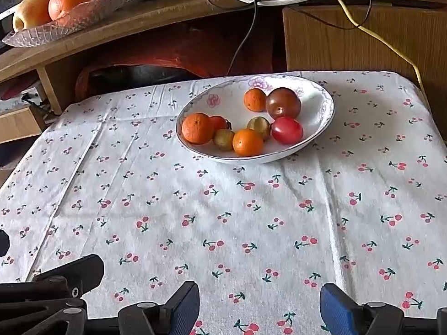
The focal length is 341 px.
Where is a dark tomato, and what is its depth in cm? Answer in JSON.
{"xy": [283, 102], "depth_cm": 36.7}
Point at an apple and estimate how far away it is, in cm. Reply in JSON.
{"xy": [30, 14], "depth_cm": 36.5}
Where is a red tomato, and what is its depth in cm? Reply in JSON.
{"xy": [286, 130], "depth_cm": 34.6}
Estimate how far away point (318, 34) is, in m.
0.430
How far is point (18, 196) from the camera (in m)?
0.366
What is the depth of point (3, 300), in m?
0.102
